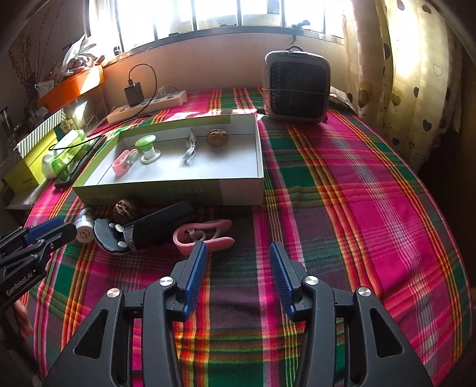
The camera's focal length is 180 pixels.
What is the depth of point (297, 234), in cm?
15.4
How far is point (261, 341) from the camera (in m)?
0.096
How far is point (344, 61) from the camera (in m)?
0.406
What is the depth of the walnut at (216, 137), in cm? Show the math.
Physical size ≈ 2.9 cm
Edge pixels: (206, 137), (228, 137)
Size in the image = 228 − 206 = 22 px
Distance from the camera = focal length × physical size ÷ size in the image = 180 × 2.9 ÷ 22 = 23.7 cm
